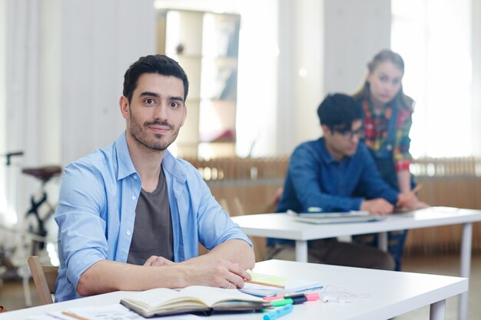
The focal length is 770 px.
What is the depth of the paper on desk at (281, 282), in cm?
193.7
